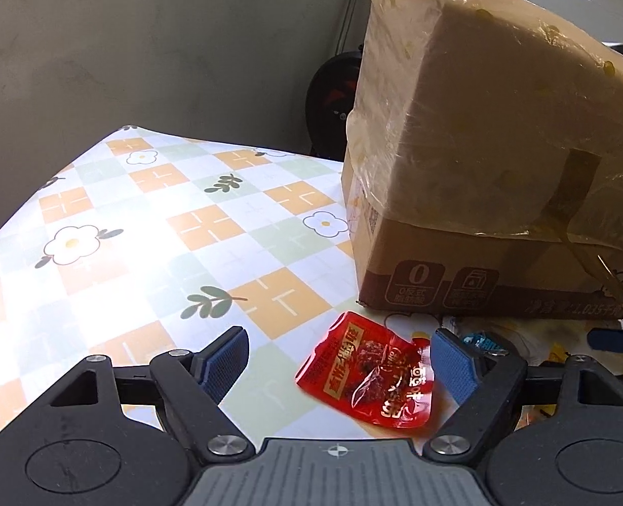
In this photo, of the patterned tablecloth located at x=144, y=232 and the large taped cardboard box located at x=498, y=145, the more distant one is the patterned tablecloth.
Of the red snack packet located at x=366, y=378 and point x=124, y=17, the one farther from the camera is point x=124, y=17.
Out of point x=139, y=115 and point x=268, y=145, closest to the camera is point x=139, y=115.
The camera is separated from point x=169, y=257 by 30.4 centimeters.
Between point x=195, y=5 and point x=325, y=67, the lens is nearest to point x=195, y=5.
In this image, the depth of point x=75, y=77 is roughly 79.6 centimeters.
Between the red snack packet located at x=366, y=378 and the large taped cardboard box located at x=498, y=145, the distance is 16.2 centimeters.
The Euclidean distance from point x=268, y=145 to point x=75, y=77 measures 86.3 centimeters.
